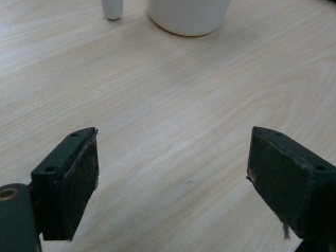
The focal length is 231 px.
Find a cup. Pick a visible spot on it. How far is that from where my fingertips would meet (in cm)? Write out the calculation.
Where the fingertips would meet: at (175, 140), depth ≈ 11.4 cm
Cup: at (188, 14), depth ≈ 18.0 cm
Ahead = object depth - fingertip depth = 18.0 - 11.4 = 6.6 cm
Right of the fingertips ≈ 1.6 cm
Down from the fingertips ≈ -9.5 cm
Total distance = √(ahead² + right² + down²) = √(6.6² + 1.6² + (-9.5)²) = 11.7 cm
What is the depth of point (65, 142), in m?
0.081
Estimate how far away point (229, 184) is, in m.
0.130
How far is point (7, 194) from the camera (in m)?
0.062
